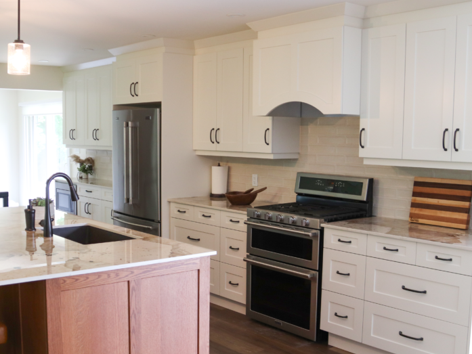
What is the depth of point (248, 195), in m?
4.758
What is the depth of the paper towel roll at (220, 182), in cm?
535.5
